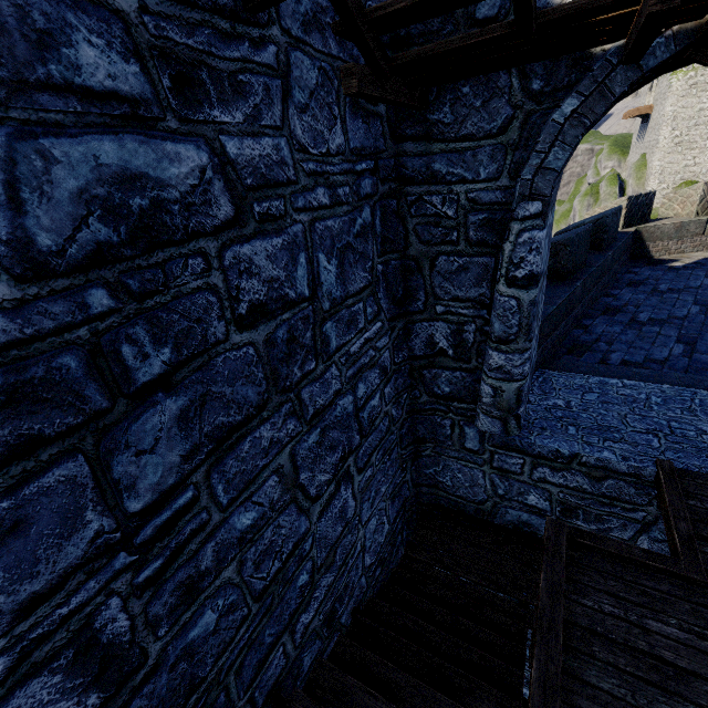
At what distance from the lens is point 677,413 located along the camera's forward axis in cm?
488

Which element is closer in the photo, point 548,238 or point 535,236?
point 535,236

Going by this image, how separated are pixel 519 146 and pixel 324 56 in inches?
76.7

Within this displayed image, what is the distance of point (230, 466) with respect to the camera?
2455 millimetres

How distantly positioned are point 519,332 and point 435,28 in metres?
3.07

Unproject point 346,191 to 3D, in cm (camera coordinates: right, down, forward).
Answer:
(-7, -150, 328)

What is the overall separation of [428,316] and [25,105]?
4013mm

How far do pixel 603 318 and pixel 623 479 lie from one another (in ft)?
16.0

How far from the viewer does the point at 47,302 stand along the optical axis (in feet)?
4.79

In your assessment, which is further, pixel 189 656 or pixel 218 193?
pixel 189 656

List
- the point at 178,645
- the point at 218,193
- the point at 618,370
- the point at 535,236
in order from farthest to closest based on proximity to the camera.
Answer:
the point at 618,370 → the point at 535,236 → the point at 178,645 → the point at 218,193

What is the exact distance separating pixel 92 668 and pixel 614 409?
6.12 meters

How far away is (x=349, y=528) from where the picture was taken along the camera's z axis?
13.8 feet

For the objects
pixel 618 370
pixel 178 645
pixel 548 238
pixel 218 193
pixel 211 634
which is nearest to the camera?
pixel 218 193

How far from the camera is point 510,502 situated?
17.7 ft

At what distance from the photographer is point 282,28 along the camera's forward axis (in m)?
2.37

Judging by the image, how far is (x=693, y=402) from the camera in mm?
5035

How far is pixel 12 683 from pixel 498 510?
561cm

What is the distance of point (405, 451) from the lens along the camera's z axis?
5.55 meters

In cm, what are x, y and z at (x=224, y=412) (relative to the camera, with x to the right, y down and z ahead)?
(-86, 38, 234)

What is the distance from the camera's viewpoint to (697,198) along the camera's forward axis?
10984 mm

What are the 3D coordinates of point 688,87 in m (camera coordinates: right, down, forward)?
(24.15, -19.20, 25.55)

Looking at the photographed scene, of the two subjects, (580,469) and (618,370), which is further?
(618,370)
